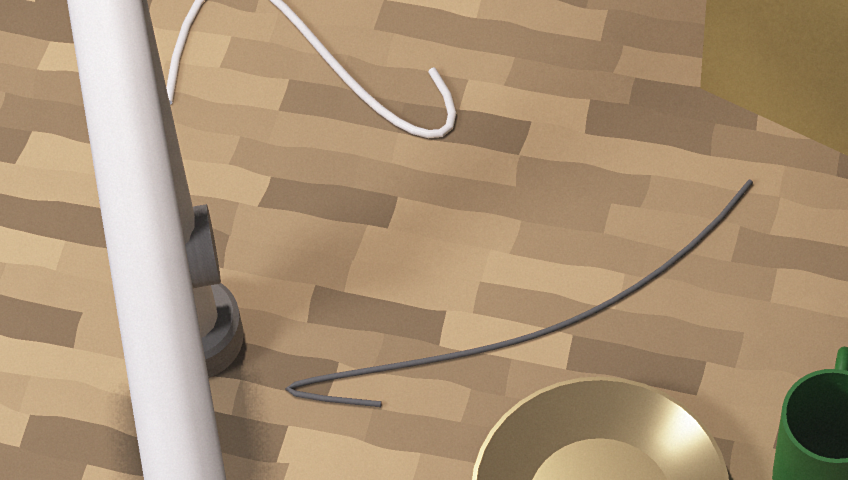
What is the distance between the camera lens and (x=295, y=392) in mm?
1803

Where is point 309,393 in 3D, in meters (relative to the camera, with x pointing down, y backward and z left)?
(0.110, -1.802, 0.082)

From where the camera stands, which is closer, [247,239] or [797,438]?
[797,438]

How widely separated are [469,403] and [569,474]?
0.301 feet

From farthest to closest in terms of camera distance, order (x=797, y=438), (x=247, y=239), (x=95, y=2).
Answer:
(x=247, y=239)
(x=797, y=438)
(x=95, y=2)

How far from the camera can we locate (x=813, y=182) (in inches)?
73.87

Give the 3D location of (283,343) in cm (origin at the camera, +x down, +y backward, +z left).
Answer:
(7.5, -182.9, 10.2)

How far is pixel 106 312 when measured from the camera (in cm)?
185.0

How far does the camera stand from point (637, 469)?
5.765 ft

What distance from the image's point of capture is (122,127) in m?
1.41

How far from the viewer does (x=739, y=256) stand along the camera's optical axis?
6.058 ft

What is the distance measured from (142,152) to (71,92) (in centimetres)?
56.7

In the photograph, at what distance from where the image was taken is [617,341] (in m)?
1.81

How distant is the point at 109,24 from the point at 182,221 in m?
0.27

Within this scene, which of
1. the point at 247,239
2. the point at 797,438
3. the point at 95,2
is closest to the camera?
the point at 95,2

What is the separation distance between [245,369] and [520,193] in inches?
9.76

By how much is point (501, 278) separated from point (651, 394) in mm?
154

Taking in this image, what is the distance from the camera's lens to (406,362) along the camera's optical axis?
181.0cm

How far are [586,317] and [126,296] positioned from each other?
1.756ft

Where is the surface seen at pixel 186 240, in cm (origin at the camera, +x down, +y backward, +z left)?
(0.0, -170.0, 16.1)

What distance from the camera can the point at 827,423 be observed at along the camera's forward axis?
1747mm

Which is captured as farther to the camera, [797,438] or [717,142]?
[717,142]

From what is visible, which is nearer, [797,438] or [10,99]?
[797,438]
